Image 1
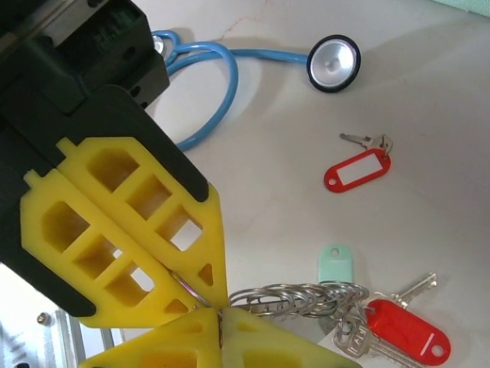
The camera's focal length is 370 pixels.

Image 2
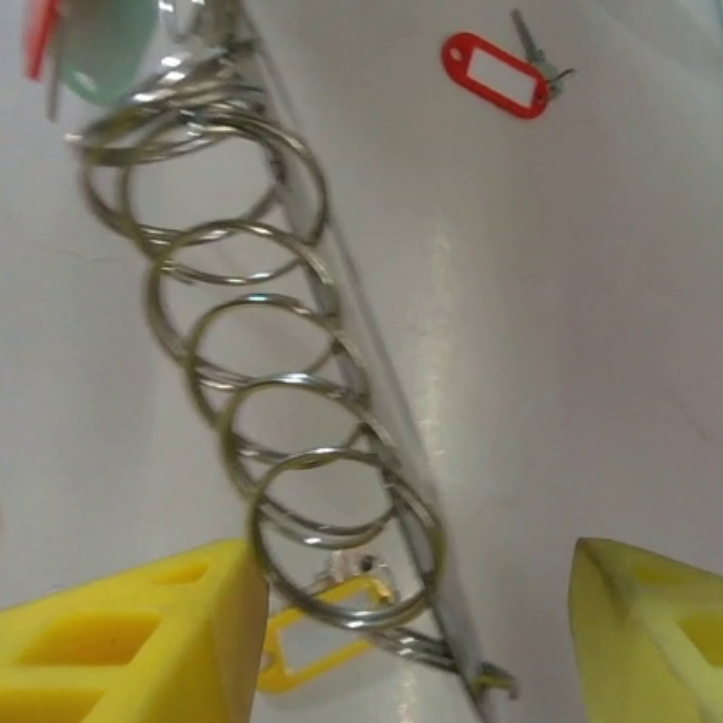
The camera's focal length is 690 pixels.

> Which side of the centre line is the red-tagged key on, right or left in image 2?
right
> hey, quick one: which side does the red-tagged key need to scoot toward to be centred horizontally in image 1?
left
